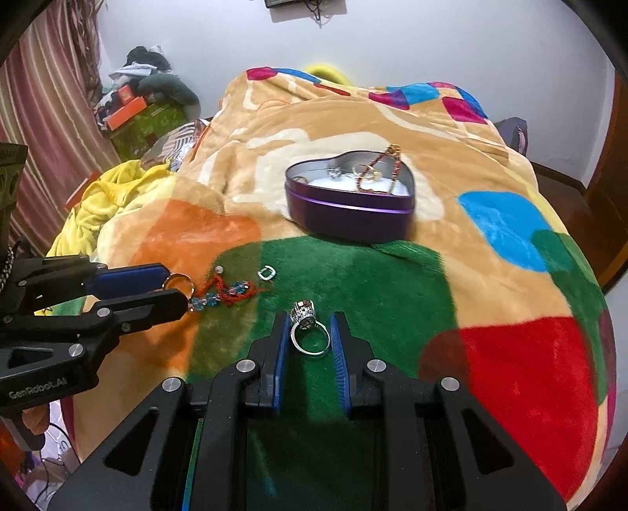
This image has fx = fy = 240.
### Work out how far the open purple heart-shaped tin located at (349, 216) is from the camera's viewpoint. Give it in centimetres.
It's roughly 14.5 centimetres from the lens.

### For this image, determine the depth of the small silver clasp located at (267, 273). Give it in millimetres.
About 156 millimetres from the camera.

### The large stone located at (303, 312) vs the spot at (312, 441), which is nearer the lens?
The spot at (312, 441), it seems.

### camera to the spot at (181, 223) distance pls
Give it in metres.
About 0.181 metres from the camera.

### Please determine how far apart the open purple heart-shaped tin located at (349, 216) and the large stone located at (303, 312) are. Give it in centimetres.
6.4 centimetres

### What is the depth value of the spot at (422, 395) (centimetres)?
Somewhere near 6.4 centimetres.

